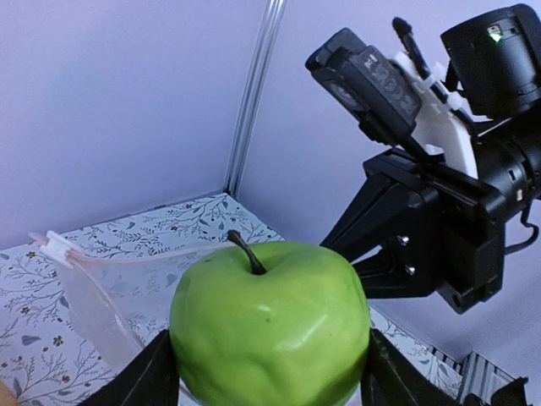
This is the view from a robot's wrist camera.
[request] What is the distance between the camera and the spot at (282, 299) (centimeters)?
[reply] 7.3cm.
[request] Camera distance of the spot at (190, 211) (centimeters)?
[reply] 64.1cm.
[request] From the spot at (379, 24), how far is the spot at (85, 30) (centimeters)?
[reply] 51.5cm.
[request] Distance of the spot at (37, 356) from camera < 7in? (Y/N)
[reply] N.
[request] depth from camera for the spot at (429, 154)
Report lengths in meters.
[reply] 0.131m.
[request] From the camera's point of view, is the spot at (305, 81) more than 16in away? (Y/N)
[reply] Y.
